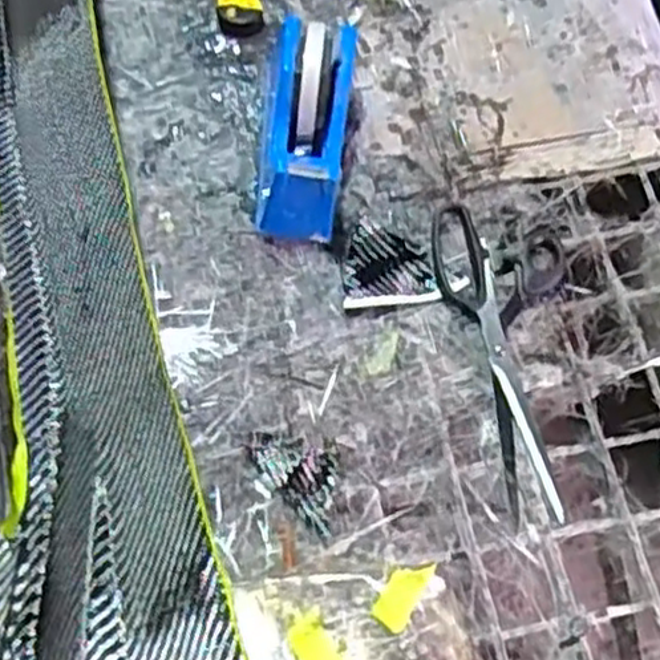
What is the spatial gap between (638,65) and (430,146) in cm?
19.9

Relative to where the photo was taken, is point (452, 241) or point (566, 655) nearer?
point (566, 655)

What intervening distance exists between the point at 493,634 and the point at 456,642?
0.11 meters

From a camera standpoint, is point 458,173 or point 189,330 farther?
point 458,173

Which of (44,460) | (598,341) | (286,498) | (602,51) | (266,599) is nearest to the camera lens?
(266,599)

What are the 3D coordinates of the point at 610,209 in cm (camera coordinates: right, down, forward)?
(22.6, -9.8, 73.0)

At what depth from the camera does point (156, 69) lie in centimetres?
76.9

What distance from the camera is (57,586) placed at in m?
0.51

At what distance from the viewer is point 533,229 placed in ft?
2.36

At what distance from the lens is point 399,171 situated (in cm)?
72.3

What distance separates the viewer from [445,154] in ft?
2.42

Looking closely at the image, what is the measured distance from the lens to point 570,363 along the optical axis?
2.231 ft

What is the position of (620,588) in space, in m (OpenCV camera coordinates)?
(0.192, 0.170, 0.615)

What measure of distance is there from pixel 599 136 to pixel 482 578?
37.2 cm

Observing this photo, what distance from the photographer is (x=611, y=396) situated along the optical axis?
2.205ft

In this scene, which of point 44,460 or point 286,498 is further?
point 286,498

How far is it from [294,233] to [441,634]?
32.3 cm

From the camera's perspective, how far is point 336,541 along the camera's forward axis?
614 mm

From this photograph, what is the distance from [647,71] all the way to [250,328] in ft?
1.36

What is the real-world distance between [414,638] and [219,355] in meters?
0.26

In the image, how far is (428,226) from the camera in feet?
2.34

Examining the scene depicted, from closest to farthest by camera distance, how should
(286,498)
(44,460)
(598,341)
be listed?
(44,460), (286,498), (598,341)

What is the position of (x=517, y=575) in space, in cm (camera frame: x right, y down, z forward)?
(12.4, 16.1, 61.3)
